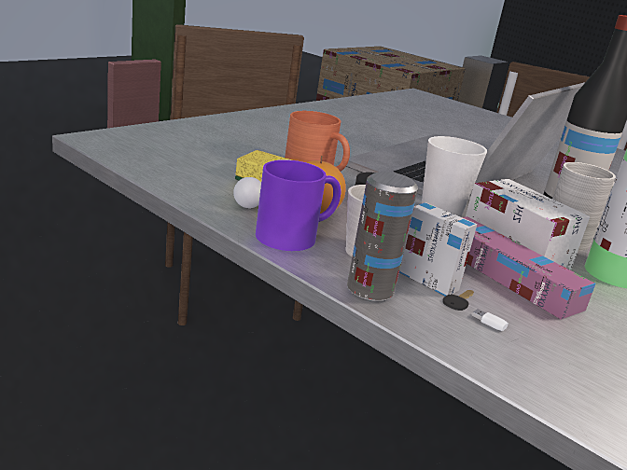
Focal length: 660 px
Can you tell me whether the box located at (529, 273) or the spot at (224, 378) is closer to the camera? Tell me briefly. The box located at (529, 273).
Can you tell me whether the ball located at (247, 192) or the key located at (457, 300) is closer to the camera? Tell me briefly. The key.
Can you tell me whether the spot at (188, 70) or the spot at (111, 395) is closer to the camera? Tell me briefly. The spot at (111, 395).
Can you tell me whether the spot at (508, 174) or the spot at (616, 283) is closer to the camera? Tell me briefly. The spot at (616, 283).
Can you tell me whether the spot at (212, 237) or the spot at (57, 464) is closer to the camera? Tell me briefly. The spot at (212, 237).
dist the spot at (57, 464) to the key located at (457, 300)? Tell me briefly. About 44.7 inches, straight-line.
